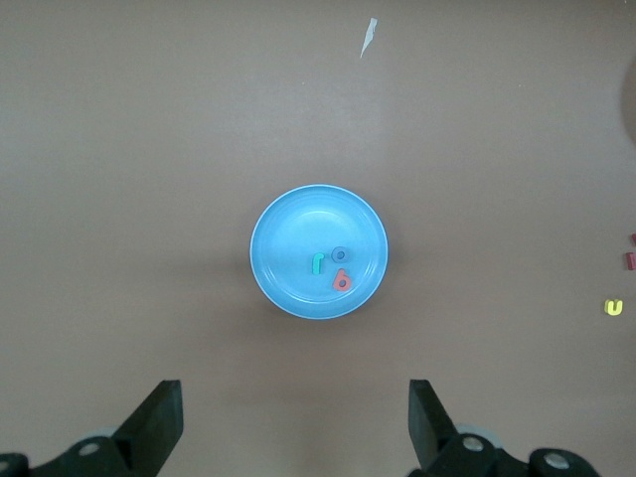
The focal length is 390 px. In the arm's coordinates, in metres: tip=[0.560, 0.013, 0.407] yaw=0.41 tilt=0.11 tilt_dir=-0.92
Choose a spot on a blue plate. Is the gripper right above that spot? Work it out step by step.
Blue plate: pixel (319, 247)
Spot straight below the gripper: (306, 230)
Offset right in the picture ≈ 0.018 m
Offset up in the picture ≈ -0.025 m
Picture right, in the arm's axes = (cos(yaw), sin(yaw)) = (cos(0.41), sin(0.41)) = (0.917, 0.399)
Picture up, in the arm's axes = (-sin(yaw), cos(yaw)) = (-0.399, 0.917)
Move = offset right * picture right + offset up * picture up = 0.018 * (0.917, 0.399) + (-0.025) * (-0.399, 0.917) = (0.026, -0.016) m
New position = tip + move = (0.560, 0.013) + (0.026, -0.016) = (0.586, -0.003) m
Distance to move = sqrt(0.026^2 + (-0.016)^2) = 0.031 m
Lined up (within 0.02 m)? 0.031 >= 0.02, so no
